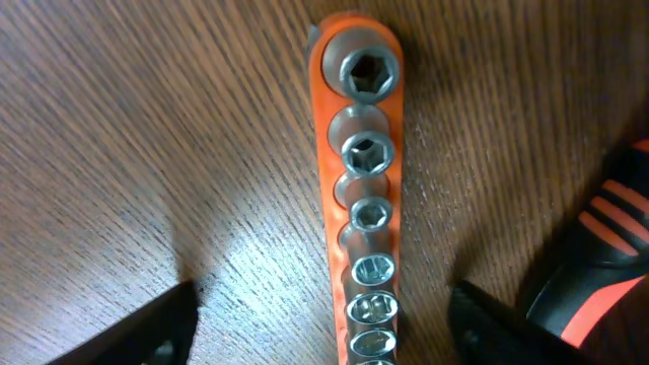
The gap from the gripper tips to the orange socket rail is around 6.1 cm.
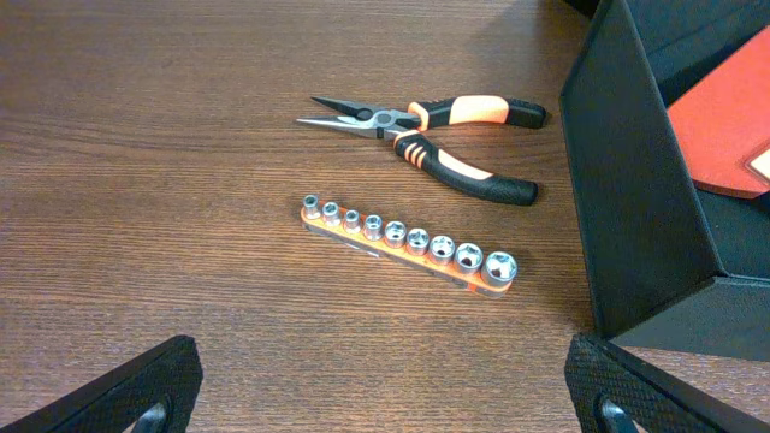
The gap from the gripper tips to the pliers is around 19.4 cm.
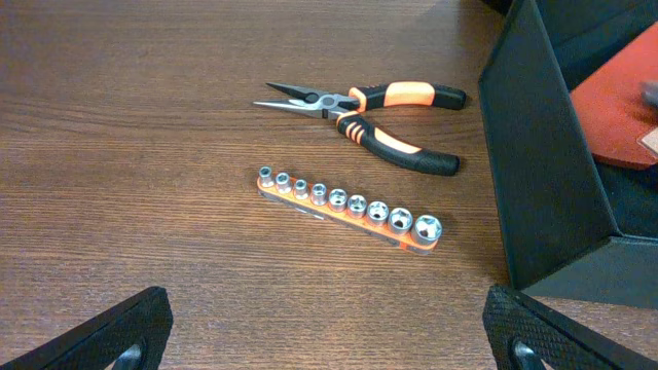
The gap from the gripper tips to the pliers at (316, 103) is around 19.4 cm.
